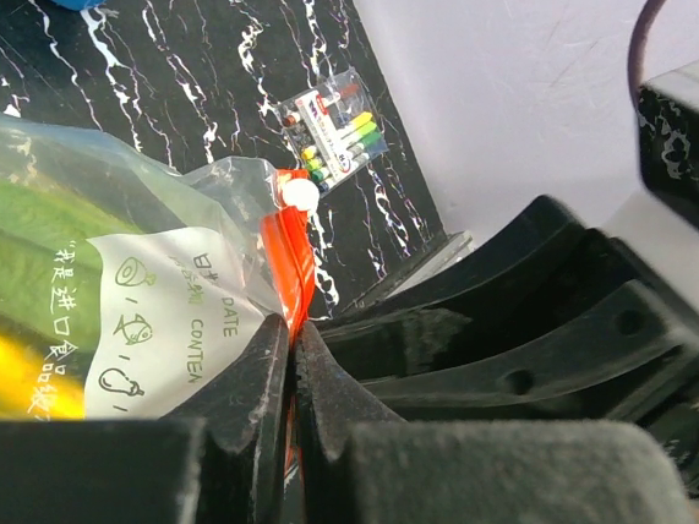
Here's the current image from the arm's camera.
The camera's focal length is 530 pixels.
1. How long would a straight line from the surface at <208, 116> to the surface at <309, 42> be?
(a) 29.1 centimeters (b) 9.1 centimeters (c) 19.8 centimeters (d) 13.4 centimeters
c
2. In the actual world, the surface at <322, 224> is how far from the surface at <407, 396>?
(a) 38.3 centimeters (b) 62.1 centimeters
a
3. What's the camera depth reading for the surface at <655, 458>?
(a) 3.5 centimeters (b) 2.3 centimeters (c) 5.3 centimeters
a
4. Tell me if the surface at <460, 207> is nearer to the camera than 200 centimeters.
(a) No (b) Yes
b
5. please estimate depth for the surface at <309, 42>
(a) 25.9 centimeters (b) 87.4 centimeters (c) 38.8 centimeters (d) 58.2 centimeters
d
6. Need to know if the surface at <407, 396> is further from the camera than the surface at <322, 224>.
(a) Yes (b) No
b
7. How do the surface at <373, 134> and the surface at <208, 116> compare, which is closer to the camera?
(a) the surface at <373, 134> (b) the surface at <208, 116>
b
8. what's the real distance the surface at <373, 134> to the surface at <460, 207>
(a) 34.1 centimeters (b) 19.8 centimeters
b
